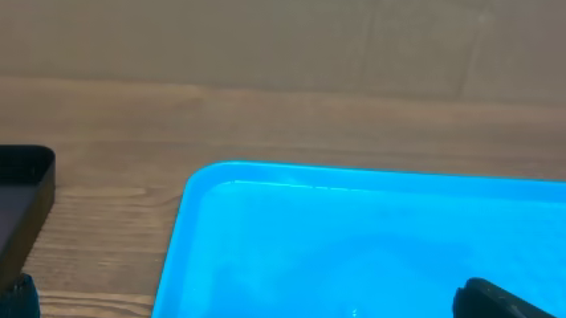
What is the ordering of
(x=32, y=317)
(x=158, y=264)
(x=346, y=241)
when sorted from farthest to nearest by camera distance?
1. (x=346, y=241)
2. (x=158, y=264)
3. (x=32, y=317)

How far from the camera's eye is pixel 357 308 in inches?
11.89

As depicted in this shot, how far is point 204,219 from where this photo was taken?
1.184 feet

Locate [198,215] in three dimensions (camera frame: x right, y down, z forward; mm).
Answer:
(-72, 48, 362)

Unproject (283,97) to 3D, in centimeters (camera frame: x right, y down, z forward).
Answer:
(-0.1, -8.6, 59.8)

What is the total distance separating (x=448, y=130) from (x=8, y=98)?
560 mm

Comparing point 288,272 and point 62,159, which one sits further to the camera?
point 62,159

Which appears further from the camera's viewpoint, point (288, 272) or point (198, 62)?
point (198, 62)

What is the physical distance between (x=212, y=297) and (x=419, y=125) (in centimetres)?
37.5

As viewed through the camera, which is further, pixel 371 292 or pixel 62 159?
pixel 62 159

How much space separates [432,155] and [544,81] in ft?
0.888

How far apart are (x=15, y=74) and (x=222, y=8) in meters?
0.316

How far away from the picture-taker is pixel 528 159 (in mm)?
512

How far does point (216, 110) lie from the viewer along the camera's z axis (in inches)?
21.41

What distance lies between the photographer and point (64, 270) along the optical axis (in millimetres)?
303

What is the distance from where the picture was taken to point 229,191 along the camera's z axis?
15.61 inches

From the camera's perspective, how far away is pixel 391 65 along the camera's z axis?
0.619 meters

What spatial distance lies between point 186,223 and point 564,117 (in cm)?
55.6

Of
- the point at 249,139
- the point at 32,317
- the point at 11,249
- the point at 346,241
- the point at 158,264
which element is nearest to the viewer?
the point at 32,317

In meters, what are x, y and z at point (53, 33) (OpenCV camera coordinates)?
(-0.321, -0.176, 0.571)

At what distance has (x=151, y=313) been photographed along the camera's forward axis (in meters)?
0.282

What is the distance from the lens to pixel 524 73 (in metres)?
0.634

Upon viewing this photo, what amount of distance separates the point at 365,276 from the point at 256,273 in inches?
3.18
